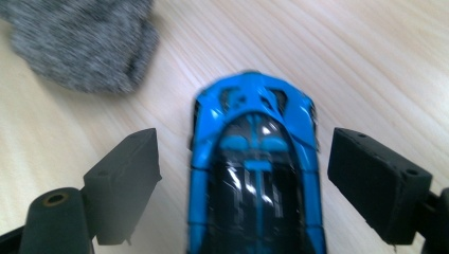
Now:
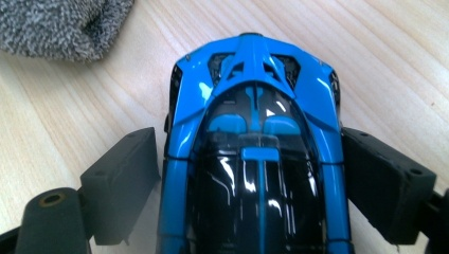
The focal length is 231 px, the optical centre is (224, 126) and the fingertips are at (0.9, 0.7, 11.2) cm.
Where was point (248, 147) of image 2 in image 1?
[249, 161]
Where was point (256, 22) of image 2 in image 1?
[255, 59]
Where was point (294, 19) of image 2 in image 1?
[285, 55]
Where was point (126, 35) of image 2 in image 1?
[152, 70]
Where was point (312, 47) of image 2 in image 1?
[300, 78]
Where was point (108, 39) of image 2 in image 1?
[140, 75]
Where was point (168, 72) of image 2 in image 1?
[186, 100]
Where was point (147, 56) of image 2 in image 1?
[169, 87]
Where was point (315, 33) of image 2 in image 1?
[301, 66]
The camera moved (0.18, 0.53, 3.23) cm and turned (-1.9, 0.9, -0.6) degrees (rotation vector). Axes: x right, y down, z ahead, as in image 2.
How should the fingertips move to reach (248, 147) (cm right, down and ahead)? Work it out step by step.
Match in image 1: (249, 161)
Lens distortion: small
Without the rotation = (249, 161) rotated by (1.9, -0.9, 0.6) degrees = (245, 153)
Disparity in y = 153 - 147 = 6 px, too small to triangulate
Depth by eye ≈ 6.7 cm
Right of the camera = (x - centre x) × depth / focal length = (248 - 224) × 6.7 / 231 = 0.7 cm
Down from the camera = (y - centre y) × depth / focal length = (147 - 126) × 6.7 / 231 = 0.6 cm
Offset = (right, down, depth) - fingertips = (0.7, 0.6, 6.7) - (0.9, 0.7, 11.2) = (-0.2, -0.1, -4.5) cm
Between the fingers? maybe
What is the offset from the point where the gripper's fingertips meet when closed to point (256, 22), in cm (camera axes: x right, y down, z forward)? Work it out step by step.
Match in image 1: (255, 59)
Lens distortion: small
Without the rotation = (255, 59) rotated by (1.9, -0.9, 0.6) degrees = (252, 51)
Disparity in y = 51 - 22 = 29 px
Pixels from centre = 51 - 126 = -75 px
Depth = (focal length × move down - pixels from centre × move ahead) / disparity = (231 × 0.53 - (-75) × 3.23) / 29 = (122.43 - (-242.25)) / 29 = 364.68 / 29 = 12.6 cm
Right of the camera = (x - centre x) × depth / focal length = (256 - 224) × 12.6 / 231 = 1.7 cm
Down from the camera = (y - centre y) × depth / focal length = (22 - 126) × 12.6 / 231 = -5.7 cm
Offset = (right, down, depth) - fingertips = (1.7, -5.7, 12.6) - (0.9, 0.7, 11.2) = (0.8, -6.4, 1.4) cm
Between the fingers? no
